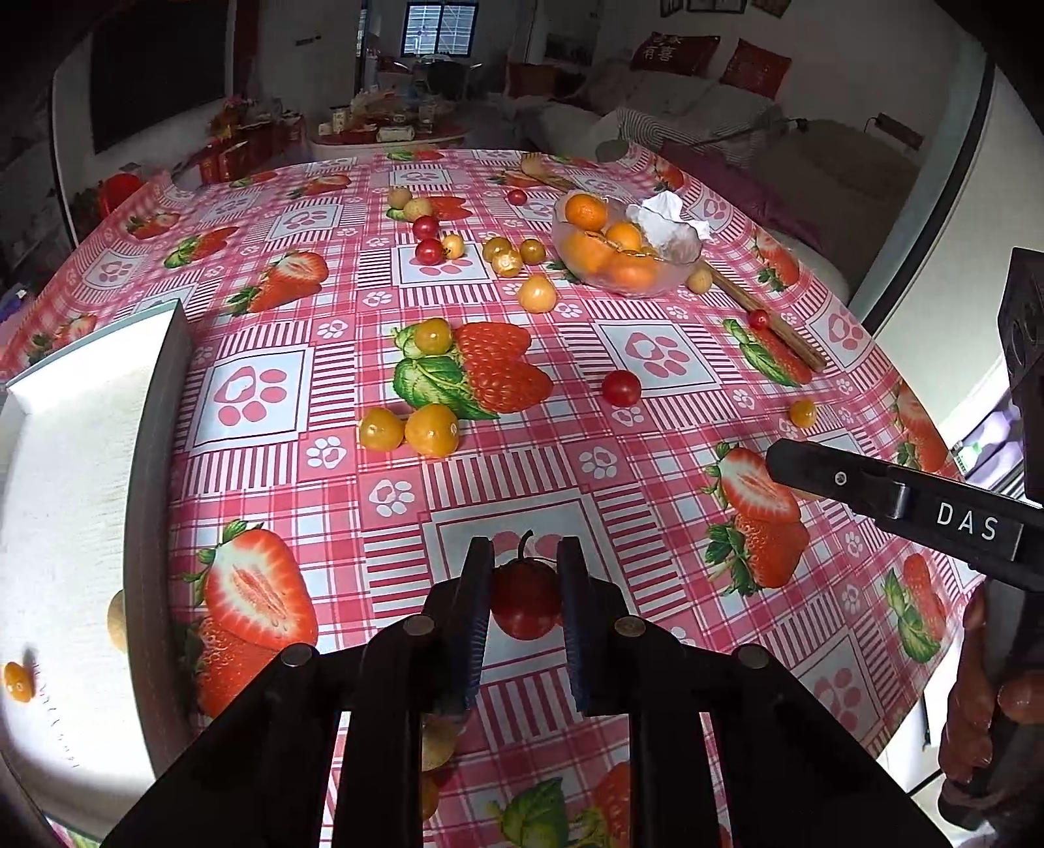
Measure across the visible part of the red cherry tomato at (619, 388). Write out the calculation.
Actual size ≈ 2.2 cm
Edge pixels: (601, 388), (641, 388)
Size in pixels = 641 - 601 = 40 px
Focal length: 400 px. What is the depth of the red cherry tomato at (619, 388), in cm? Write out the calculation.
Distance from the camera = focal length * actual size / size in pixels = 400 * 2.2 / 40 = 22.0 cm
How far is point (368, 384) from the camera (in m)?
0.201
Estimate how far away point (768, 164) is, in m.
1.109
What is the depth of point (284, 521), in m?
0.149
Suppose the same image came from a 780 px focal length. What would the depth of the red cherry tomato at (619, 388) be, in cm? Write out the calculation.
Distance from the camera = focal length * actual size / size in pixels = 780 * 2.2 / 40 = 42.9 cm
